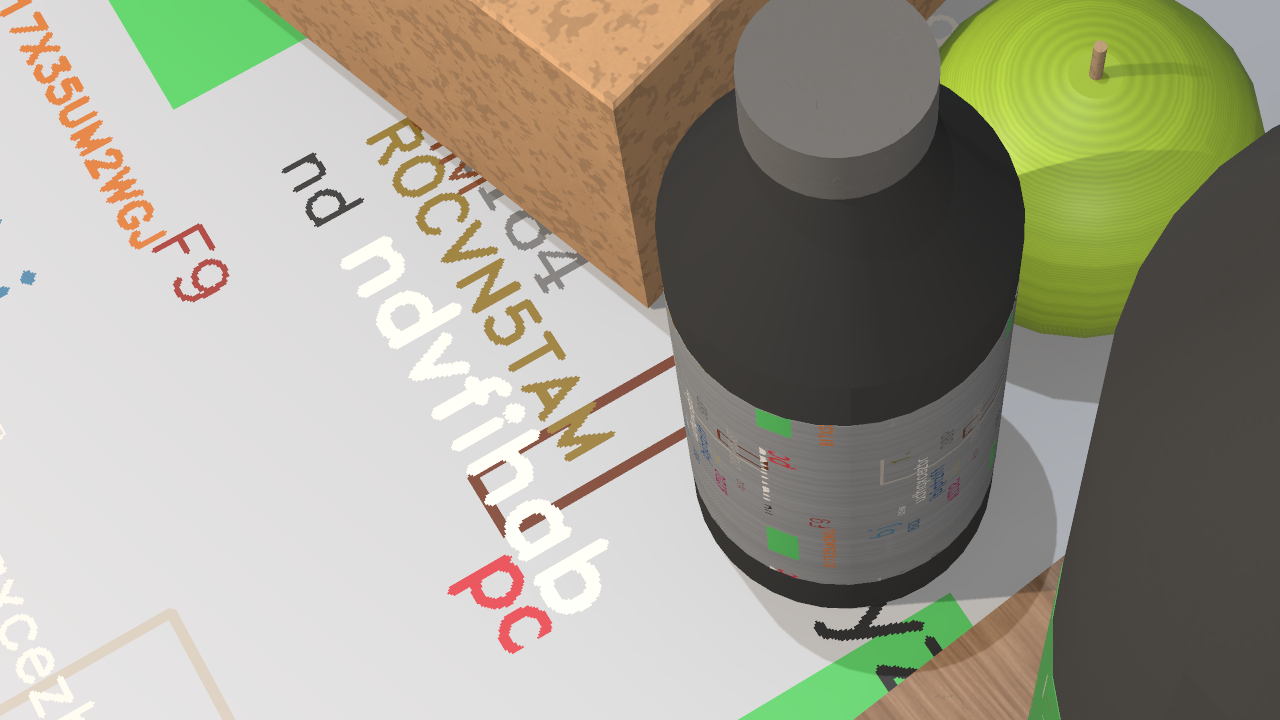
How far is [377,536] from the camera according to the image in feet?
1.717

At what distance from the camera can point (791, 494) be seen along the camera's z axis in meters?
0.455

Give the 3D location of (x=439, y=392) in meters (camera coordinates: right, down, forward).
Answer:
(-0.042, 0.007, 0.535)

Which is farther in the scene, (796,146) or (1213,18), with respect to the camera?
(1213,18)

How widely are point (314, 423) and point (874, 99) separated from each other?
198 millimetres

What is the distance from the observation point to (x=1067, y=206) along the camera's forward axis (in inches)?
18.79

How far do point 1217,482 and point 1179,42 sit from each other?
0.247 metres

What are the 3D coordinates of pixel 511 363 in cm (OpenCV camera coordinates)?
(-2.7, 0.1, 53.7)

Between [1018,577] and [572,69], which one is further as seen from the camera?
[1018,577]

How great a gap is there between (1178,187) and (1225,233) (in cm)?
21.9

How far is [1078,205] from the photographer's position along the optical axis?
477 mm

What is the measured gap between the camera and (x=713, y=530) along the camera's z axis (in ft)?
1.680

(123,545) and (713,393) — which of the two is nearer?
(713,393)

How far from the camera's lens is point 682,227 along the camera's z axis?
412 mm

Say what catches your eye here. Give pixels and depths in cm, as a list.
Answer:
- bottle (841,303): 39.7 cm

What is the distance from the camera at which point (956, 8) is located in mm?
562

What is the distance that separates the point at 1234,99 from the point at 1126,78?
2.3 cm

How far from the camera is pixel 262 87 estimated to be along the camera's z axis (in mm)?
568
